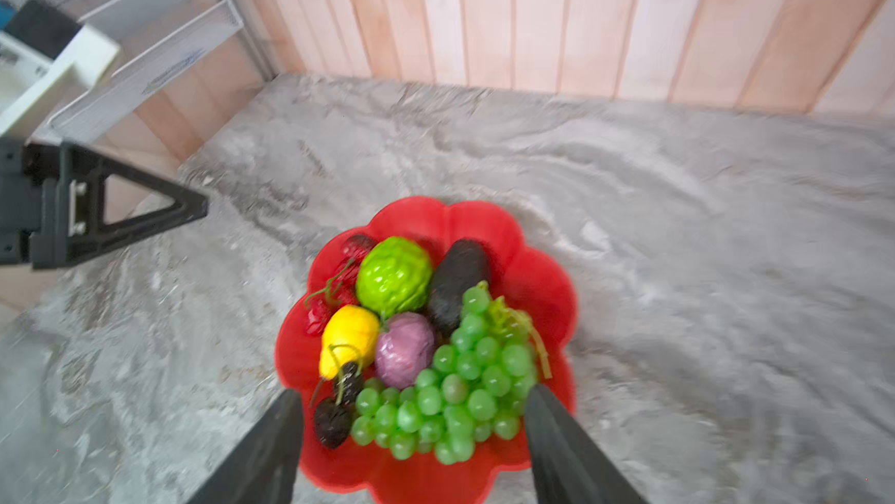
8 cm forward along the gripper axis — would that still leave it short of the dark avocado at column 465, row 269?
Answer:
yes
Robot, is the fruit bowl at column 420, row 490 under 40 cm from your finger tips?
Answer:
yes
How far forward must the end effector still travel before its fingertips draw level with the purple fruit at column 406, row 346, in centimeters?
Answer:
13.9
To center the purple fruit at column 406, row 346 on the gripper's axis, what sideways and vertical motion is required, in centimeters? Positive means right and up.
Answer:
(-0.2, -13.0)
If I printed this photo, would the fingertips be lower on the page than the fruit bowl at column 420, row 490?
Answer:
no
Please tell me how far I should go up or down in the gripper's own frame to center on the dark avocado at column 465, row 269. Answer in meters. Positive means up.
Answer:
-0.096
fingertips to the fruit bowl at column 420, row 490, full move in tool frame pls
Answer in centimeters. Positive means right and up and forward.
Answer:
(+0.7, -17.5, +6.5)
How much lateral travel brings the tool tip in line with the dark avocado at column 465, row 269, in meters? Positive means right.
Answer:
+0.049
